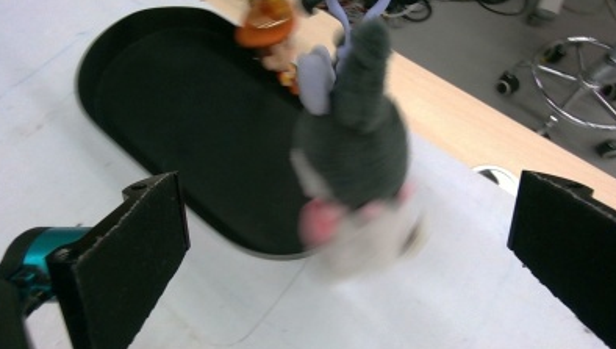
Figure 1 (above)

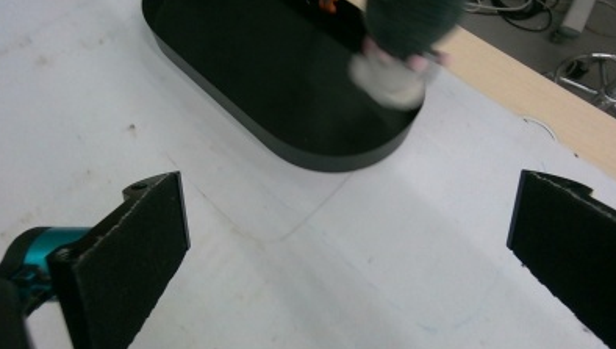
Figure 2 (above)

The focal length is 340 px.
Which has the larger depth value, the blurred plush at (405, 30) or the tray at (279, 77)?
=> the tray
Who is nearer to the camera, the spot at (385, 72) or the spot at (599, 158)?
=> the spot at (385, 72)
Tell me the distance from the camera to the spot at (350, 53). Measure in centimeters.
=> 32.9 cm
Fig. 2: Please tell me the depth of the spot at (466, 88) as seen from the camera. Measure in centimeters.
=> 31.6 cm
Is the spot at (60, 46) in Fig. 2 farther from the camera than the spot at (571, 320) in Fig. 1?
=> yes
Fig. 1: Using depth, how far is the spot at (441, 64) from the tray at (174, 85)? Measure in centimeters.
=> 101.8 cm
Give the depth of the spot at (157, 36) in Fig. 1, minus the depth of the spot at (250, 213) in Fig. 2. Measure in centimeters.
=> 9.3 cm
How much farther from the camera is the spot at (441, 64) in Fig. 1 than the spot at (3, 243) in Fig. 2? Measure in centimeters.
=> 87.7 cm
